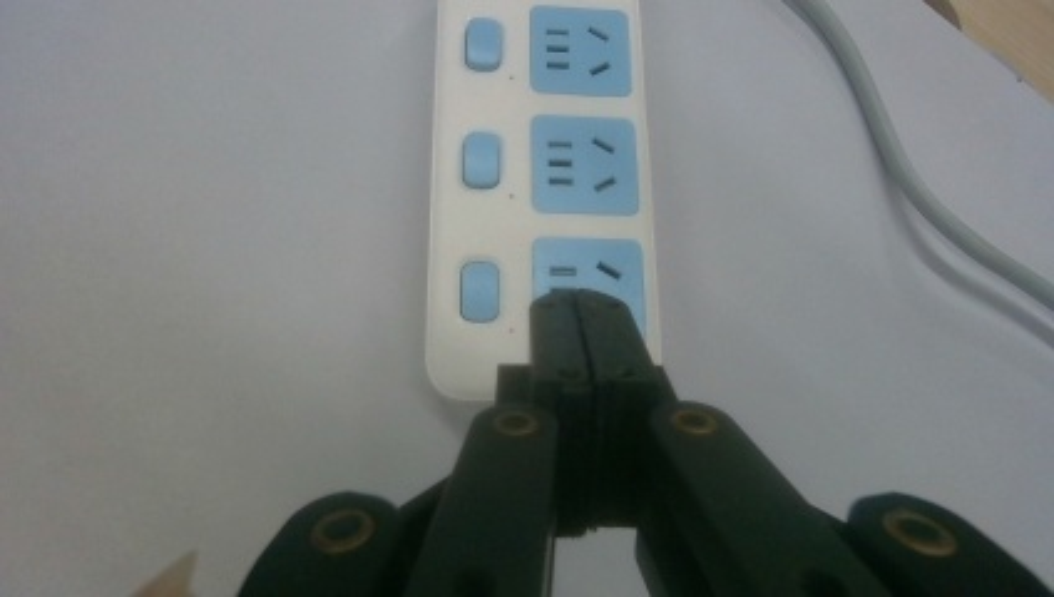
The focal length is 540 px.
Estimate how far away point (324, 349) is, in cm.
18.2
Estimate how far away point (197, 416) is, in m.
0.174
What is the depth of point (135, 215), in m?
0.187
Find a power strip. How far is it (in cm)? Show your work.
Location: (548, 187)
Edge pixels: (431, 200), (650, 200)
Size in the image = 650 − 431 = 219 px
Actual size ≈ 7.0 cm
Depth = focal length × actual size / size in the image = 540 × 7.0 / 219 = 17.3 cm
